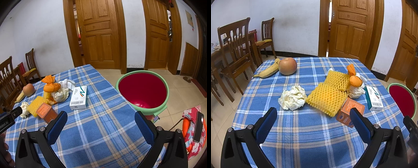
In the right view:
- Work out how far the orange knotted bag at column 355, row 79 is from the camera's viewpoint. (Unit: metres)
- About 0.195 metres
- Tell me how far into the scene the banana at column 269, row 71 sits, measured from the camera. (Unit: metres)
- About 0.296 metres
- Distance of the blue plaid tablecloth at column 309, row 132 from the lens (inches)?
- About 6.6 inches
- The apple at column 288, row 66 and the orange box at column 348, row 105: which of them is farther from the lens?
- The apple
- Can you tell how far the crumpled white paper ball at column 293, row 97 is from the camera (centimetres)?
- About 19.3 centimetres
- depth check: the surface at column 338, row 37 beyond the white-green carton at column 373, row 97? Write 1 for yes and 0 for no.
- 1
